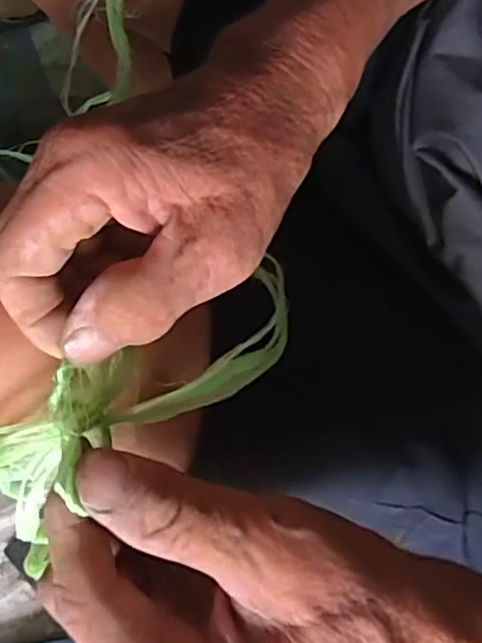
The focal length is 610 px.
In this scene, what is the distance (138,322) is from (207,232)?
0.036m

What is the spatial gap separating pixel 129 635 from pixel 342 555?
0.215ft

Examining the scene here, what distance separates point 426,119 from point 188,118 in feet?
0.559

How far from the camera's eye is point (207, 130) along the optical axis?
193 mm

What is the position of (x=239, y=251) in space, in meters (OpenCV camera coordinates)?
(-0.002, -0.024, 0.194)

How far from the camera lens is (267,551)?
0.625 ft

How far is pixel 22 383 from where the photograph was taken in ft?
0.783

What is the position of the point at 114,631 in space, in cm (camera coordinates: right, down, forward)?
(-3.9, 8.6, 18.7)

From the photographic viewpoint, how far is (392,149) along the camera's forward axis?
1.103 ft

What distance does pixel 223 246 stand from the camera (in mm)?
192

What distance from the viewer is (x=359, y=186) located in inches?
13.15

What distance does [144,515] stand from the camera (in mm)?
192

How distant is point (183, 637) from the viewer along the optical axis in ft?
0.645

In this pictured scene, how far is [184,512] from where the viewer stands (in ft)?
0.631

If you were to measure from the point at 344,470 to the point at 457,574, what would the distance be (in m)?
0.059

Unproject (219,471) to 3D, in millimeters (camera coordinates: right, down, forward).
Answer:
(-13, 60, 278)
